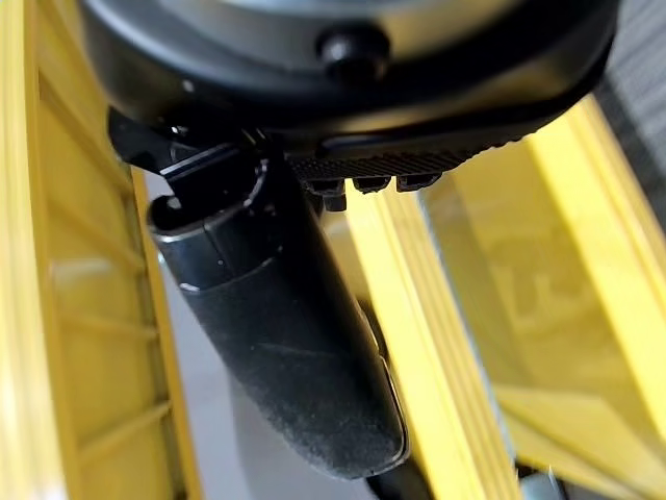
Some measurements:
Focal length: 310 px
Could you work out the distance between the spot at pixel column 227, row 94 and the spot at pixel column 238, row 94? In centimetres, please.
Looks like 0.2 cm.
How much distance separates the camera from the spot at pixel column 227, row 94? In centimetres, please.
4.7 cm, roughly.
ok so the spot at pixel column 561, row 288 and the spot at pixel column 278, row 277, which one is further away from the camera in this shot
That would be the spot at pixel column 561, row 288.
